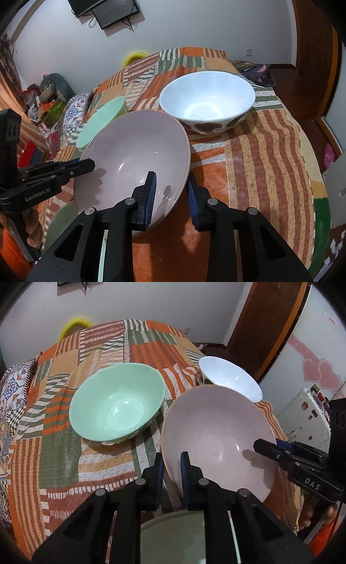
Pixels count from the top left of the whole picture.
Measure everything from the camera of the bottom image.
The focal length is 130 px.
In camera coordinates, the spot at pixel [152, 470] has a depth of 0.094 metres.
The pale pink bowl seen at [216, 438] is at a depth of 0.176 metres.
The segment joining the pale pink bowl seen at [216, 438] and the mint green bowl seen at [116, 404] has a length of 0.166 metres.
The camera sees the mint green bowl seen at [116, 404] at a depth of 0.207 metres.
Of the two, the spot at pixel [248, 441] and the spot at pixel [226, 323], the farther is the spot at pixel [226, 323].
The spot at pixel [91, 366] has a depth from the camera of 0.292 metres.
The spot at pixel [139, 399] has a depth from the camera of 0.210 metres.
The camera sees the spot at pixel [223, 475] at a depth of 0.152 metres.
